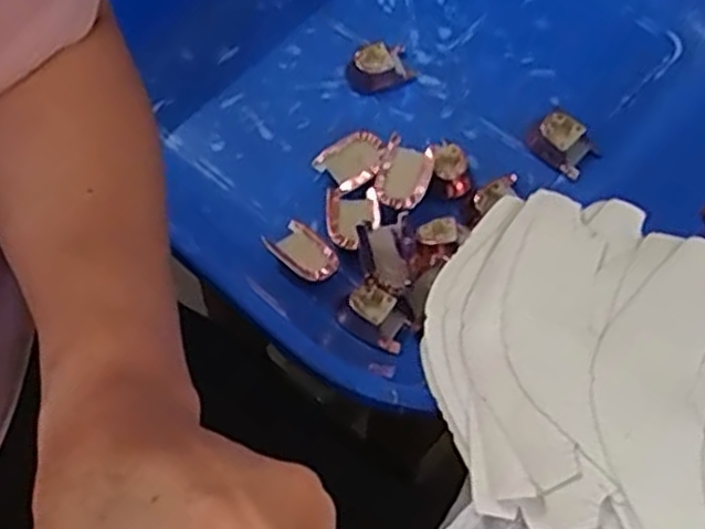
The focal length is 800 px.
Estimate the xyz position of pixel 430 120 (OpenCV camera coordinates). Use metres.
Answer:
(0.063, -0.117, 0.667)

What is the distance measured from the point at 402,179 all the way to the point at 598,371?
359 millimetres

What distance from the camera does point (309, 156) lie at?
64.4 centimetres

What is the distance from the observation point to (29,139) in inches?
10.72

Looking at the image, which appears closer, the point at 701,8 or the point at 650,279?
the point at 650,279

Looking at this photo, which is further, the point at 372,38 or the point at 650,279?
the point at 372,38

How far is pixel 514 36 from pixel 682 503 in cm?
53.7

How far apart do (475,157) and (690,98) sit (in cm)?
22.2

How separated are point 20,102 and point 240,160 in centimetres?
37.8

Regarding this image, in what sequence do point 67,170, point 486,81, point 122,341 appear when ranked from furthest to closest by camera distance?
point 486,81, point 67,170, point 122,341

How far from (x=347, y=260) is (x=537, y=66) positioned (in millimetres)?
251

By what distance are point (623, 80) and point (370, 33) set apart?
217 millimetres

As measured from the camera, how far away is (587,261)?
30.3 cm

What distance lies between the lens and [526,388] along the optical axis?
27.8 centimetres

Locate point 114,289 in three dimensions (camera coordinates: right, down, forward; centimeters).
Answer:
(-7.7, 0.8, 25.4)

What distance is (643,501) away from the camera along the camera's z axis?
246 mm

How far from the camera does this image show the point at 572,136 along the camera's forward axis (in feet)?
2.116

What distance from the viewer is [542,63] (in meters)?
0.699

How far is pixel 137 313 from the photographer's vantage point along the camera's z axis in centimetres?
25.6

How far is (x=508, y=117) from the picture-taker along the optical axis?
2.222ft

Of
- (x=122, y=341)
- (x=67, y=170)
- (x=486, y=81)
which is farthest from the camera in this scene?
(x=486, y=81)

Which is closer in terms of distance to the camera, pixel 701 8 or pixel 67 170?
pixel 67 170

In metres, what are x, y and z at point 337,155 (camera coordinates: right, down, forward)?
(-0.012, -0.085, 0.632)
